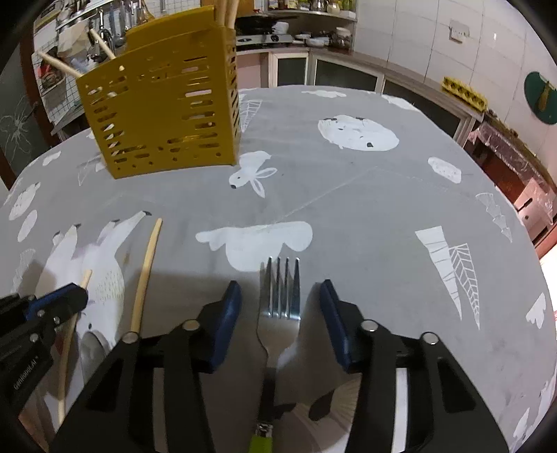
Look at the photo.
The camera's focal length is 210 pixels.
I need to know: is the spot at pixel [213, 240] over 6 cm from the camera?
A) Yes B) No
A)

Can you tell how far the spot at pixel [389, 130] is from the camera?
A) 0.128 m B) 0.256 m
B)

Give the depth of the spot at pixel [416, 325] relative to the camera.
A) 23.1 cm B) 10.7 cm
B)

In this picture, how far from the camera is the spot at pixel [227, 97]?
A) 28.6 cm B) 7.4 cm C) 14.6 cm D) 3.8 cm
C)

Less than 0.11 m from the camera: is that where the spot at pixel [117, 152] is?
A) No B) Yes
A)

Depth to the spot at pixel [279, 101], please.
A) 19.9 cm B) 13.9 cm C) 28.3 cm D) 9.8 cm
C)

